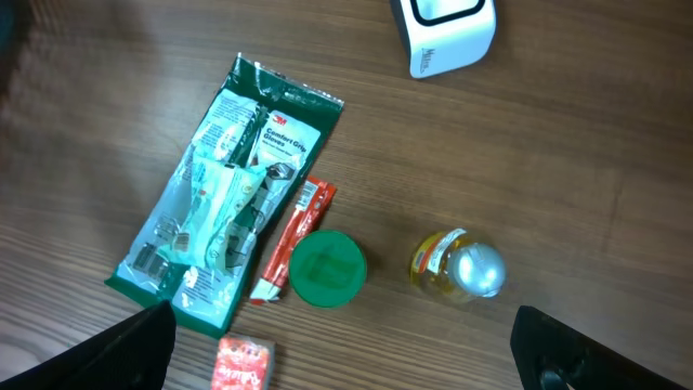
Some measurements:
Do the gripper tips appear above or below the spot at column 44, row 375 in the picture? above
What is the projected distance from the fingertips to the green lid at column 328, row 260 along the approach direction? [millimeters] approx. 177 mm
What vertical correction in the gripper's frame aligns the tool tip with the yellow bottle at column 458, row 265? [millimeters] down by 57 mm
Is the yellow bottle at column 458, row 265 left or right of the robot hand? right
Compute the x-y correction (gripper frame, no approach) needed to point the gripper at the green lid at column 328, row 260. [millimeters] left by 13 mm, down by 104 mm
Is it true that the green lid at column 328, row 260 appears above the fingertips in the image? yes
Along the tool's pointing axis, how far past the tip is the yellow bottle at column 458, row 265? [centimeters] approx. 10 cm
